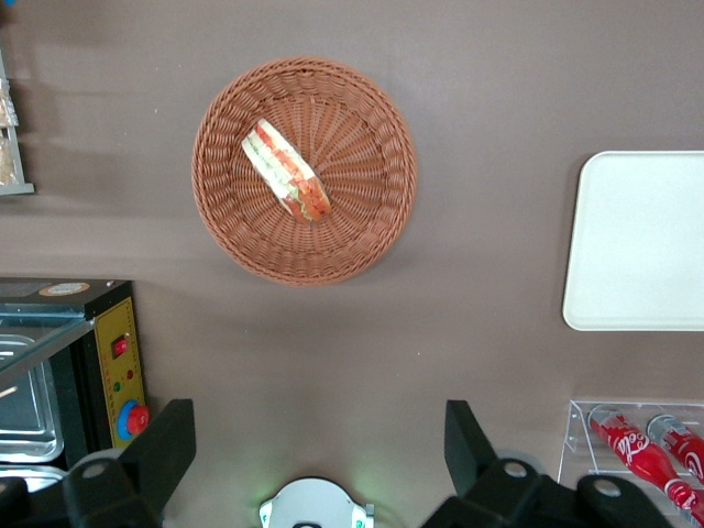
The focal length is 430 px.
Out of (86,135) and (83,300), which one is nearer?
(83,300)

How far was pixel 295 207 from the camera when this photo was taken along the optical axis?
1.709 feet

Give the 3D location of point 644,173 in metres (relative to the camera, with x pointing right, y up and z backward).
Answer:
(0.404, 0.135, -0.593)

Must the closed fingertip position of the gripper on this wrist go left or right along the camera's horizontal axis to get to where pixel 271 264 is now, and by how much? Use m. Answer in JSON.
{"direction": "left", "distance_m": 0.105}

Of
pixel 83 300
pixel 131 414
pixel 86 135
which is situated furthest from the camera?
pixel 131 414

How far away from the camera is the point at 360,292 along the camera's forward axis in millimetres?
650

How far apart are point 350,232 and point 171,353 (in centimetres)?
35.3

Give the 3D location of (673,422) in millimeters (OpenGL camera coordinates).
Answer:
(508, -244, -676)

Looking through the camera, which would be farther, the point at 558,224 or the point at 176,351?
the point at 176,351

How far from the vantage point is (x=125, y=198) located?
0.62 m

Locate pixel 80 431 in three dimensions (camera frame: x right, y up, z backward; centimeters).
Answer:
(-36.9, -21.8, -57.1)

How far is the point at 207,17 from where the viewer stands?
0.56m

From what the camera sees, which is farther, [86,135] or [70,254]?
[70,254]

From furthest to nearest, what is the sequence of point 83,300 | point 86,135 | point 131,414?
point 131,414
point 86,135
point 83,300

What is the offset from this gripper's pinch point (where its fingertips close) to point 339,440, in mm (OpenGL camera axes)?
(-14, -236, -556)

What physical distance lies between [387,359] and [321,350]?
0.347ft

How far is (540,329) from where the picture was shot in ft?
2.16

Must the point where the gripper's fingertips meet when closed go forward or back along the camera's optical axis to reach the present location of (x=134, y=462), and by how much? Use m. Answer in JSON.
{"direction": "back", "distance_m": 0.051}

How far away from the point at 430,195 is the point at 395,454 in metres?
0.44

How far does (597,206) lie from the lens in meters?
0.61

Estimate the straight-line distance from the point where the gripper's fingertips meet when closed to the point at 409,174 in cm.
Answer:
43.3

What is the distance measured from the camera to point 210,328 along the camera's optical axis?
67.2cm

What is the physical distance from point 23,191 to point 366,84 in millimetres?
508

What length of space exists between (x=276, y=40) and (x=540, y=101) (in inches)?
14.29

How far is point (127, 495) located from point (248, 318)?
58.4 centimetres

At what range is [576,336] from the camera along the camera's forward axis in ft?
2.17

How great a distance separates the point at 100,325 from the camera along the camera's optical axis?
56.9 centimetres
